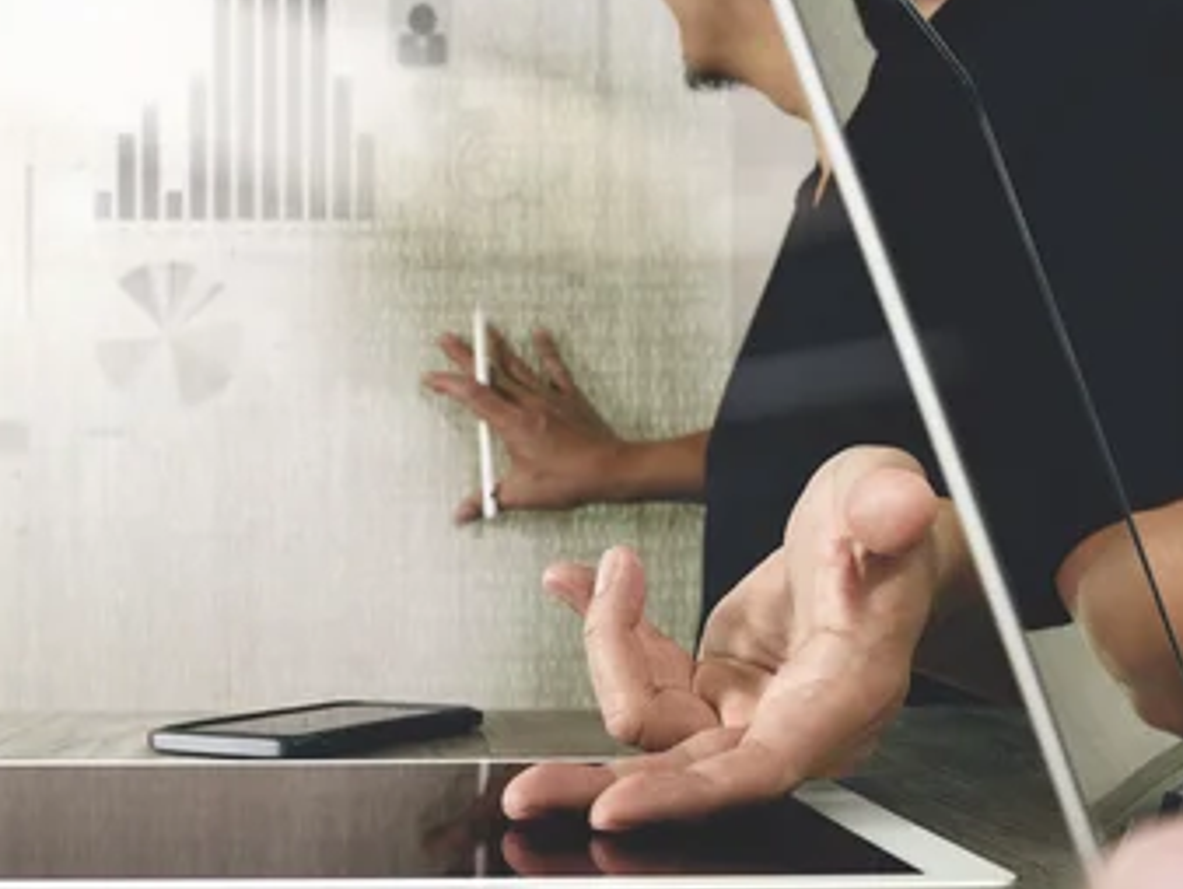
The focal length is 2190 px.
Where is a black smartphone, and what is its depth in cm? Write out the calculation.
Pixel: (320, 729)
Edges: (148, 740), (481, 719)
Size in pixels = sqrt((481 - 148)^2 + (740 - 719)^2) = 334 px
Physical size: about 10.1 cm
Distance from the camera = focal length * physical size / size in pixels = 2190 * 10.1 / 334 = 66.2 cm
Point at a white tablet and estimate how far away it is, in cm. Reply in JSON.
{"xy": [320, 845], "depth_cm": 46.5}
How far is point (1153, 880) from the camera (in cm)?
29.3
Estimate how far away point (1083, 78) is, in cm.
50.4
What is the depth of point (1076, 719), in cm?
39.5
